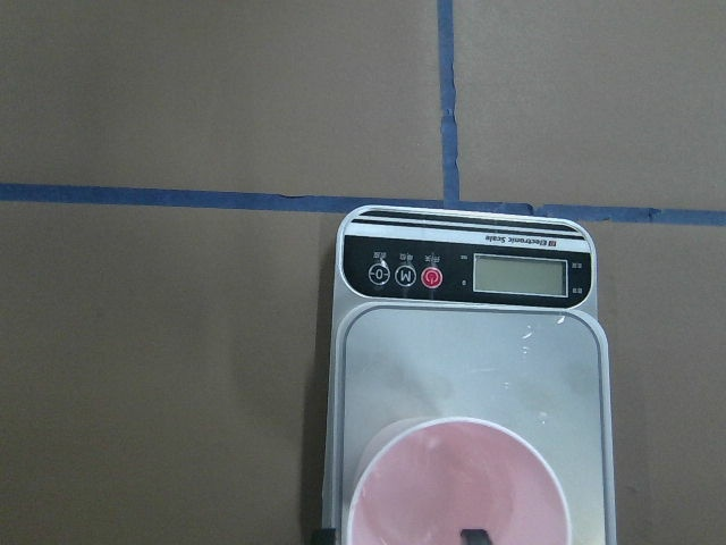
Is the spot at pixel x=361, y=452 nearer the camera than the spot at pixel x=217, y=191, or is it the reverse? The spot at pixel x=361, y=452
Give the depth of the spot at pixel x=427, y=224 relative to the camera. Roughly 29.4cm
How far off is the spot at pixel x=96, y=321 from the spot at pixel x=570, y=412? Roughly 26.0cm
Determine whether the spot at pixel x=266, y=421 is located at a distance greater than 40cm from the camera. No
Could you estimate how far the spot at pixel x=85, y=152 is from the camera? Roughly 30.2cm
